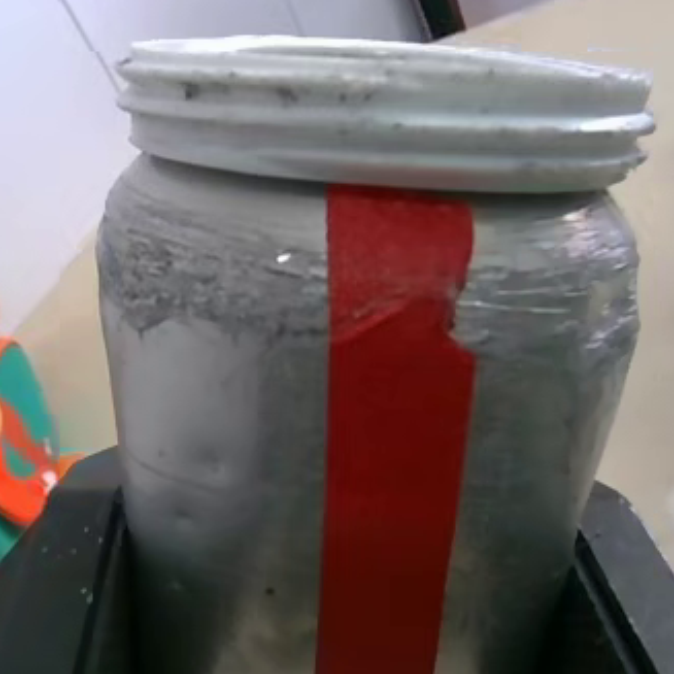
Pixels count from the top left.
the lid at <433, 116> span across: 1 centimeter.
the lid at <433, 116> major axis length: 4 centimeters.
